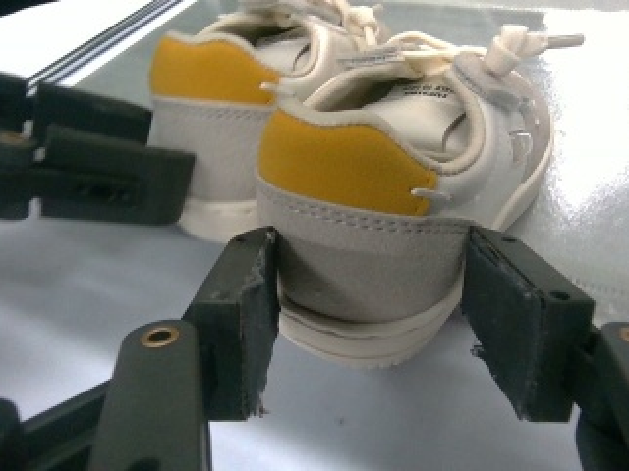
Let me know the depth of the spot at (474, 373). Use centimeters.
~12.8 centimeters
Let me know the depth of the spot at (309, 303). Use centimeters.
~10.0 centimeters
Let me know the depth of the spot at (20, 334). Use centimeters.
~16.1 centimeters
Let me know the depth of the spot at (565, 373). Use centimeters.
~7.0 centimeters
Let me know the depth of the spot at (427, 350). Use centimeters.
~13.5 centimeters
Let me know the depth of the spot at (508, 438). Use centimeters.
~11.5 centimeters
